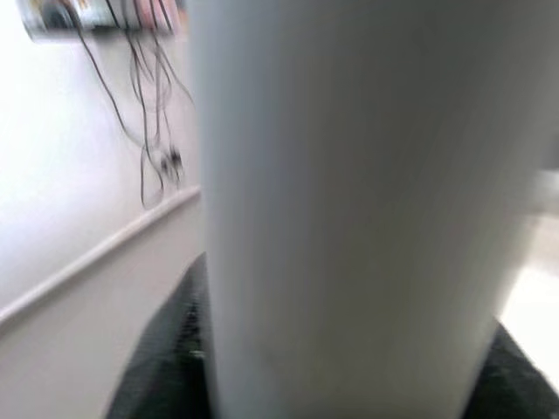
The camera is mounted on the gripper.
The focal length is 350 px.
What's the as-the-crow-flies distance from the leg at (349, 209) to the point at (264, 148), in cm? Tell me briefly.
Best guess: 1.4cm.
What's the as-the-crow-flies distance from the point at (353, 146) to the point at (360, 23), in cm? Tell me briefly.
Best guess: 1.4cm.
What's the as-the-crow-flies distance from the point at (469, 95) to the point at (358, 267), in cm? Tell me briefly.
Best guess: 2.7cm.
What's the as-the-crow-flies distance from the point at (201, 340) to the point at (258, 321), in cm? Tell me briefly.
Best guess: 1.3cm.
Give the depth of the point at (360, 23) relative to the camera. (in cm) Tell me briefly.
Maybe 4.0cm.
Find the depth of the leg at (349, 209). (in cm) Tell me briefly.
4.9cm or so.
How far back from the lens is the point at (264, 148), in cm? Tell me briefly.
Somewhere near 4.7cm.
depth from camera for the point at (258, 321)
(in cm) Answer in a sentence.
The camera is 6.0cm from the point at (258, 321).
